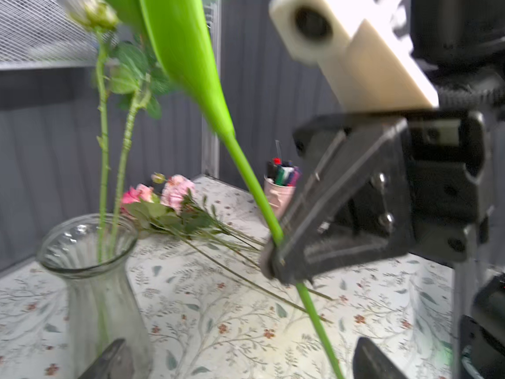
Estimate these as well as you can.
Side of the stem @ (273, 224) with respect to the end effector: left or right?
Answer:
right
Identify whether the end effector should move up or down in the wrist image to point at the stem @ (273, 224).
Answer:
up
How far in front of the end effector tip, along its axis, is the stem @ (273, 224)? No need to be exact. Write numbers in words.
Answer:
forty-eight millimetres
